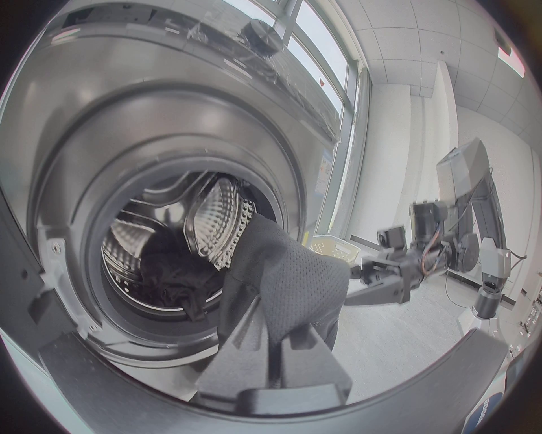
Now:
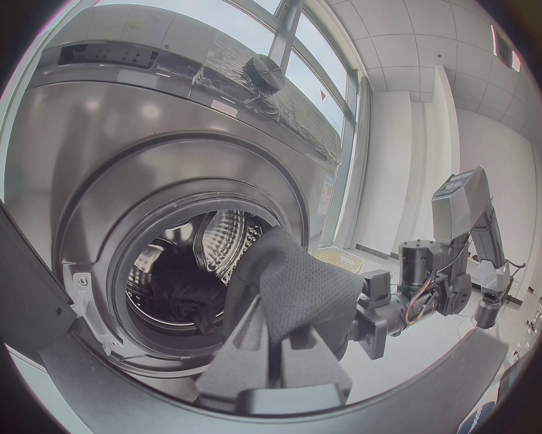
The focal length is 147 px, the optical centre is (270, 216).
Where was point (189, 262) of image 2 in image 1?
[180, 246]
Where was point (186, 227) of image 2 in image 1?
[177, 207]
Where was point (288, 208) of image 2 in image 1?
[285, 180]
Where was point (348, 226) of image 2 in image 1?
[343, 217]
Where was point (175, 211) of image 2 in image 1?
[158, 166]
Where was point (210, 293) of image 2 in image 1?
[201, 276]
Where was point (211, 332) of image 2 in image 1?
[200, 318]
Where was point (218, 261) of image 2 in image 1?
[210, 246]
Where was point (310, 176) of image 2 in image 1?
[308, 149]
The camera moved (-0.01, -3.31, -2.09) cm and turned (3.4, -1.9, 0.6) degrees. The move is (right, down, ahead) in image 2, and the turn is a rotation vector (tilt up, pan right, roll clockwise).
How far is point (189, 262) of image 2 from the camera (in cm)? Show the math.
In image 1: (180, 246)
Lens distortion: too large to triangulate
Estimated depth ≈ 44.3 cm
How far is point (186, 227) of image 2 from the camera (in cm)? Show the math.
In image 1: (177, 207)
Lens distortion: too large to triangulate
Estimated depth ≈ 40.6 cm
